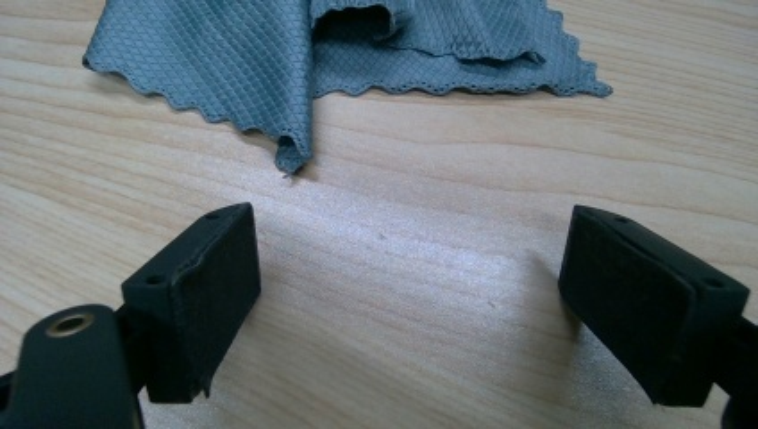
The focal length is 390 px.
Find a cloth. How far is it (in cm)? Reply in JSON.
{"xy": [269, 54], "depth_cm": 12.5}
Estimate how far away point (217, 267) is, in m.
0.07
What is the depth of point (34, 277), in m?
0.10
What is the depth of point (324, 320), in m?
0.10
